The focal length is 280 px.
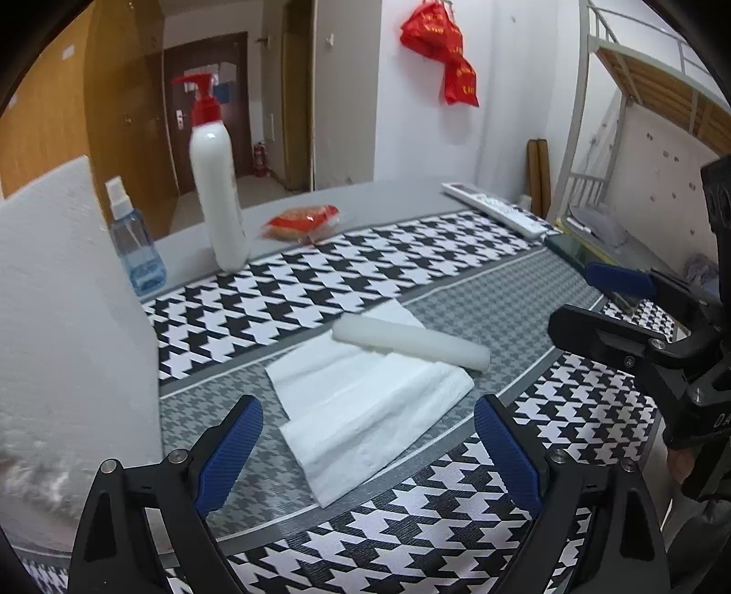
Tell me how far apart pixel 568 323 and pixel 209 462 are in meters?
0.133

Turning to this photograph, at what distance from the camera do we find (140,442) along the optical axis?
0.332 ft

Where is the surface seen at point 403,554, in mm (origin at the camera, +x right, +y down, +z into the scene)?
(17, 114, 99)

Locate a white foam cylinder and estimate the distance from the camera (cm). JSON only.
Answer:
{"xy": [411, 342], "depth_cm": 18.4}

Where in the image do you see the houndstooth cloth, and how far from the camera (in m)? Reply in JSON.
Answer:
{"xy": [411, 539], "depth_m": 0.105}

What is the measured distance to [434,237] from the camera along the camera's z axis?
31.3 centimetres

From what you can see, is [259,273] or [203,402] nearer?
[203,402]

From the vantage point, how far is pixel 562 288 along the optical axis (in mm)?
257

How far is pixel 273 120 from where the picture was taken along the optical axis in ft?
7.522

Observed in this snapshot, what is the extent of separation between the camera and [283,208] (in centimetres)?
36.7

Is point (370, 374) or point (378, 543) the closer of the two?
point (378, 543)

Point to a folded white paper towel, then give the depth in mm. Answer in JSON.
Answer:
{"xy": [366, 402], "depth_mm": 148}

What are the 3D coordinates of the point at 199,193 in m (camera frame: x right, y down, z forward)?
(-0.147, -0.108, 0.197)

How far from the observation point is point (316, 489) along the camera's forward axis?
0.116 meters

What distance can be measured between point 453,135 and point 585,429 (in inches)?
63.01

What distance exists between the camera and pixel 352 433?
0.445ft

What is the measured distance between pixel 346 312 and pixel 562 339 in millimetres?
158

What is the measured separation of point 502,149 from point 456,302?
190.0 cm

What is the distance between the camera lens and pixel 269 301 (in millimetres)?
226

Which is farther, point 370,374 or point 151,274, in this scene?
point 151,274
